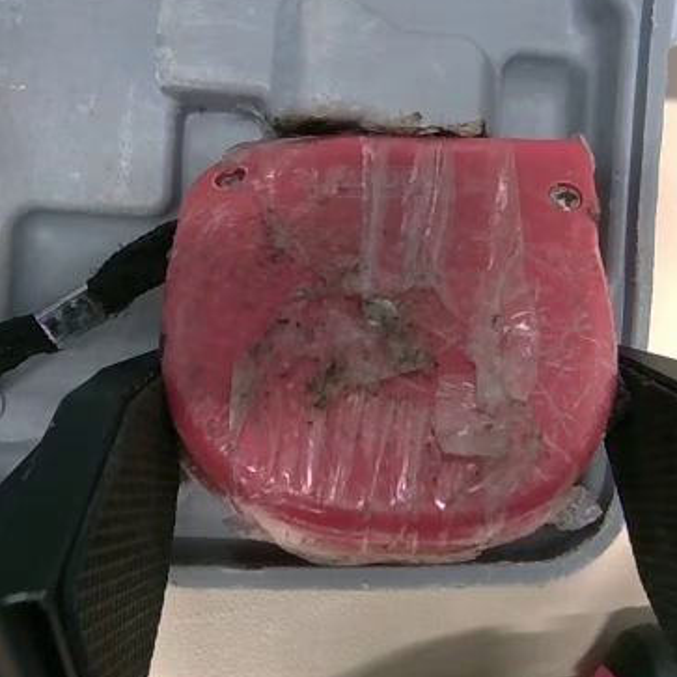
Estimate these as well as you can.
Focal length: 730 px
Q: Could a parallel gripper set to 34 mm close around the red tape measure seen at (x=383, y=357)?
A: No.
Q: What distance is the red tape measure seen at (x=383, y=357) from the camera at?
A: 85 mm.
